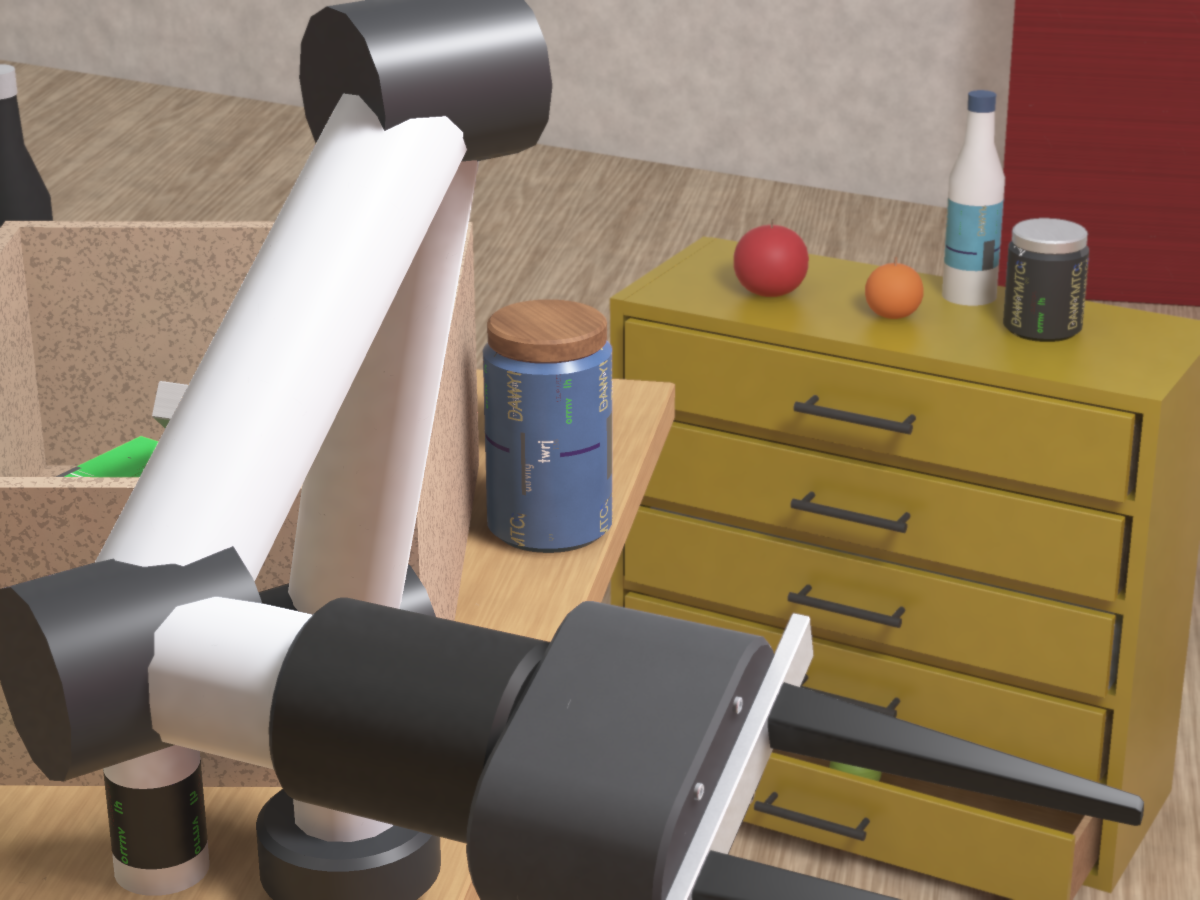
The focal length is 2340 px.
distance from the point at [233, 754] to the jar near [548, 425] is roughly 0.7m
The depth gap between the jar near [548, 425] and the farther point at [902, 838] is 1.2m.
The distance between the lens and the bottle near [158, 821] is 1.1m.
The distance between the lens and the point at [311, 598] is 1.0m.
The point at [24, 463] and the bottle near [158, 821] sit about 0.5m from each other.
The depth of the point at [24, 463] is 1.5m.
